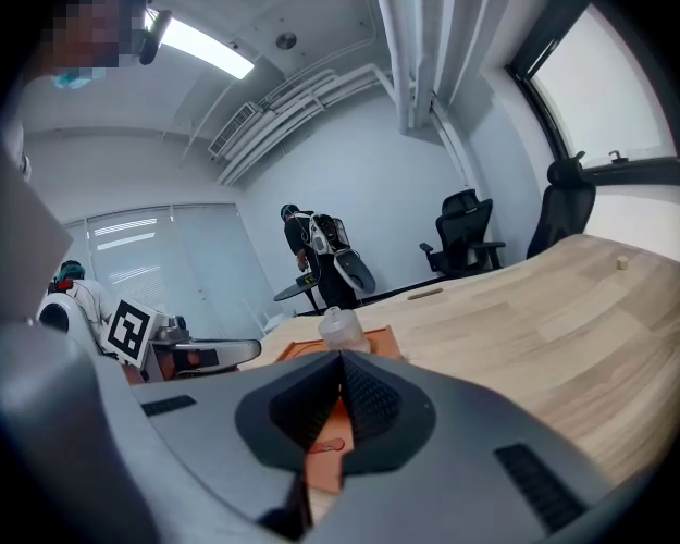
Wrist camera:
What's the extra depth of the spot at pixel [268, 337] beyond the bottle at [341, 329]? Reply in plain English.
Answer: The front-to-back separation from the bottle at [341, 329] back to the spot at pixel [268, 337] is 44.8 centimetres.
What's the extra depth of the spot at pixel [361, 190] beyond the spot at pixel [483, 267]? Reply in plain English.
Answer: The front-to-back separation from the spot at pixel [483, 267] back to the spot at pixel [361, 190] is 76.4 centimetres.
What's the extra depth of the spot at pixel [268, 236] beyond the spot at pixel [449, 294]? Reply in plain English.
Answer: The front-to-back separation from the spot at pixel [449, 294] back to the spot at pixel [268, 236] is 204.2 centimetres.
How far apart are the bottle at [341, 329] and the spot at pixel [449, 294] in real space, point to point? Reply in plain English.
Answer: The segment joining the bottle at [341, 329] and the spot at pixel [449, 294] has a length of 37.4 centimetres.
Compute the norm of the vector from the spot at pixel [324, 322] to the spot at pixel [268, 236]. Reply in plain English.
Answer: The distance of the spot at pixel [324, 322] from the spot at pixel [268, 236] is about 255.7 centimetres.
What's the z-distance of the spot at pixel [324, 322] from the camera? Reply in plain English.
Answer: Relative to the camera, the spot at pixel [324, 322] sits at a depth of 26.8 centimetres.
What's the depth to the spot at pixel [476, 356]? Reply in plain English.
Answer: Measured from the camera, the spot at pixel [476, 356] is 21.3 centimetres away.
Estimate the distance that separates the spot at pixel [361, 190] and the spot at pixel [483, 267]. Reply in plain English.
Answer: The spot at pixel [483, 267] lies at a distance from the spot at pixel [361, 190] of about 157.0 centimetres.
